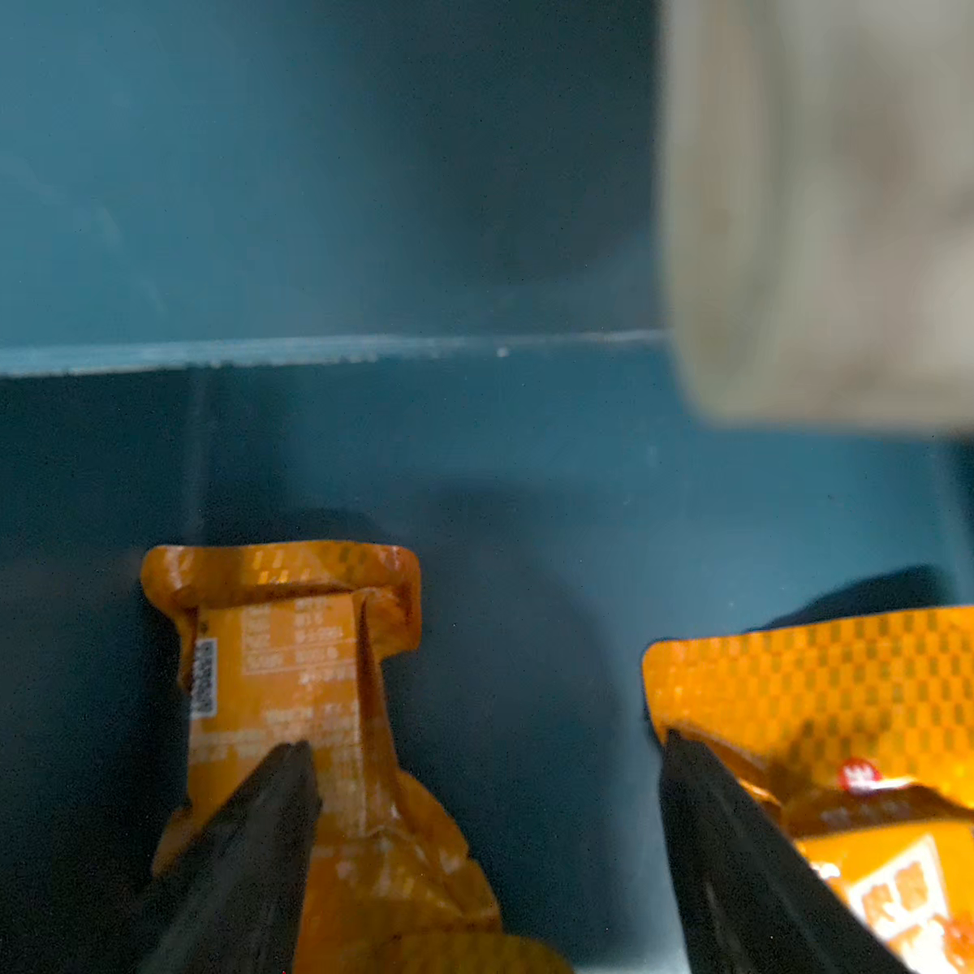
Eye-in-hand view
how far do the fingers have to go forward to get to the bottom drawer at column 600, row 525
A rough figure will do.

5 centimeters

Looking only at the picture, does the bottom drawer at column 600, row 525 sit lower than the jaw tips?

no

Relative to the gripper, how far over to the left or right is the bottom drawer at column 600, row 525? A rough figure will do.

right: 3 centimeters

